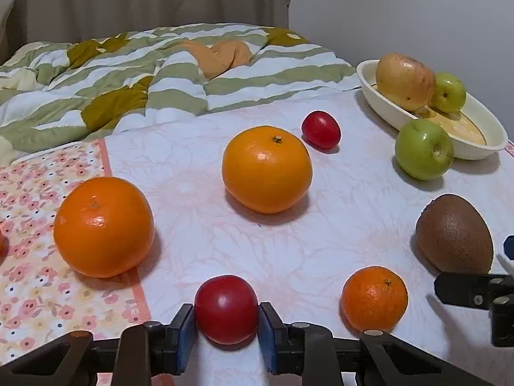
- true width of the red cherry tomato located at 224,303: 3 cm
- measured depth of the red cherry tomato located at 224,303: 14 cm
